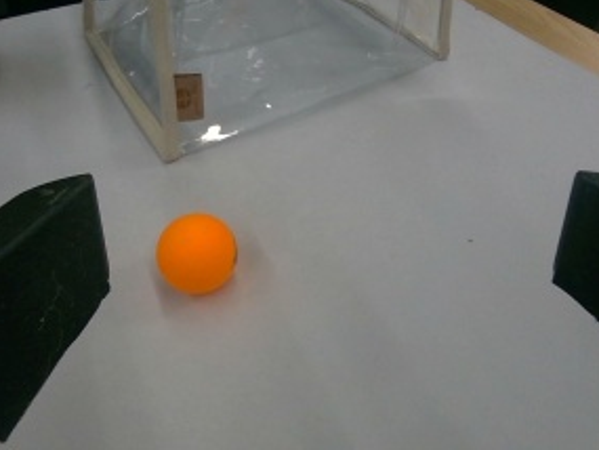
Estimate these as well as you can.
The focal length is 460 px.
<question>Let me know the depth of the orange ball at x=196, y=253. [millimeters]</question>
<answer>214</answer>
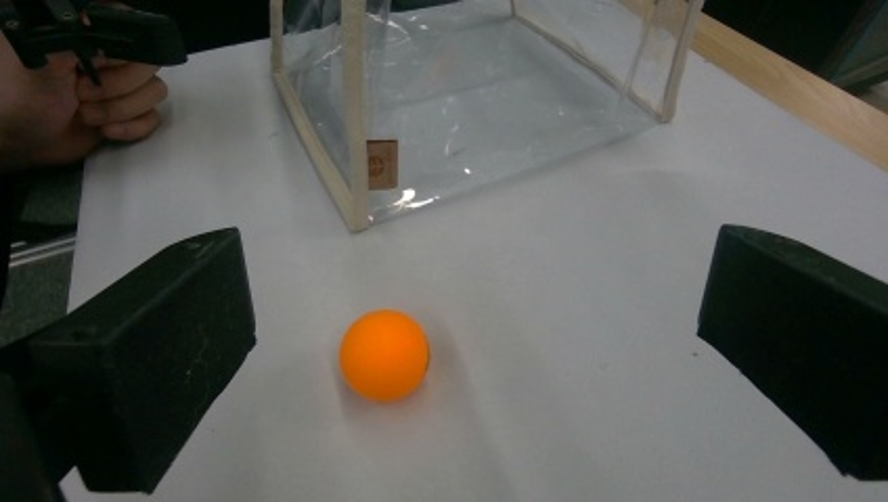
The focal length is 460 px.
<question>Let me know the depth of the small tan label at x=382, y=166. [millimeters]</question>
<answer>255</answer>
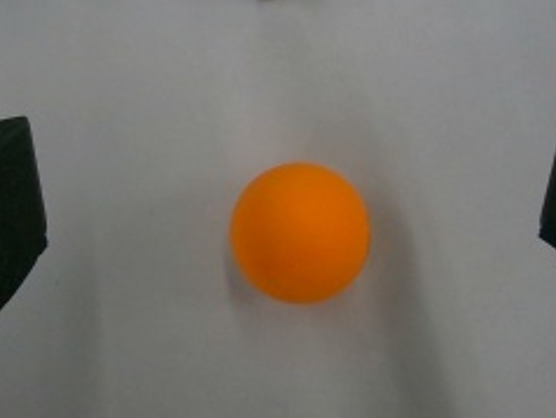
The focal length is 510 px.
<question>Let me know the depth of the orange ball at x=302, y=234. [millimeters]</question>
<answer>130</answer>
